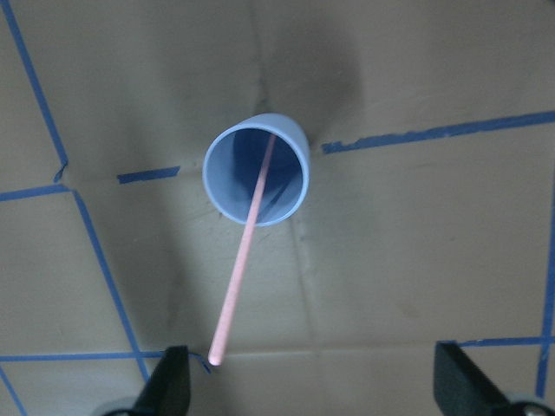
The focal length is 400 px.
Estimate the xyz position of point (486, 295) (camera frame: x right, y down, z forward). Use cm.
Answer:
(21.1, 9.3, 41.5)

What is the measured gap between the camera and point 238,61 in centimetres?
36.5

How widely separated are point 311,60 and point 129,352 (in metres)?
0.43

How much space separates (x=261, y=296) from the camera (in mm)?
462

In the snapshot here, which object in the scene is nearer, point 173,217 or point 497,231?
point 497,231

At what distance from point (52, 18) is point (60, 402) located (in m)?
0.53

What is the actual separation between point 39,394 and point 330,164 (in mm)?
563

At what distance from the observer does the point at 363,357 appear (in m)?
0.47

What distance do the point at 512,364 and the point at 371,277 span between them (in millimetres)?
188

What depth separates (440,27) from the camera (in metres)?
0.33

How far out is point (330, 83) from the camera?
1.180ft

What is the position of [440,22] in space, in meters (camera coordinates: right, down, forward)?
(0.130, -0.150, 0.327)

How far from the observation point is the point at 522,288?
1.330 feet

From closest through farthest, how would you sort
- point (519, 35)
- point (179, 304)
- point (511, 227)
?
point (519, 35)
point (511, 227)
point (179, 304)

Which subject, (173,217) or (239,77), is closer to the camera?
(239,77)

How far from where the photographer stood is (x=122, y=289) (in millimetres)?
491

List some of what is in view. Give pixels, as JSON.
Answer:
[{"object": "chopstick", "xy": [244, 259]}, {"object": "cup", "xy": [257, 169]}]

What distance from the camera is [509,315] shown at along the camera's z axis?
16.51 inches
